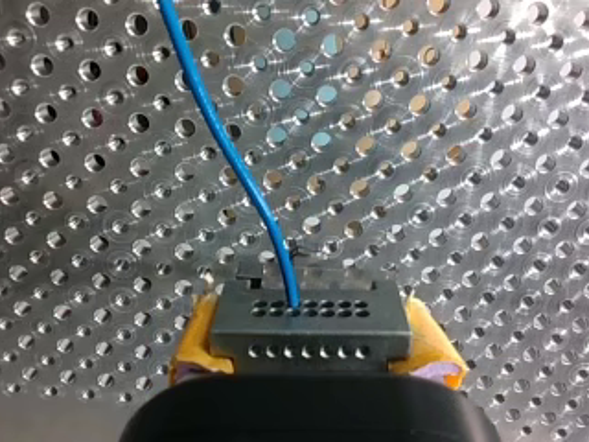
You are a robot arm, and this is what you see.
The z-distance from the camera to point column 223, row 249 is 27 cm.
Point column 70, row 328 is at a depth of 29 cm.
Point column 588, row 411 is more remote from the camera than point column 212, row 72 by 6 cm.
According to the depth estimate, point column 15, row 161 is 25 cm from the camera.
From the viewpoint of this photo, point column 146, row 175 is 26 cm away.
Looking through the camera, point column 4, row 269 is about 27 cm away.
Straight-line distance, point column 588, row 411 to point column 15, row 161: 32 cm.
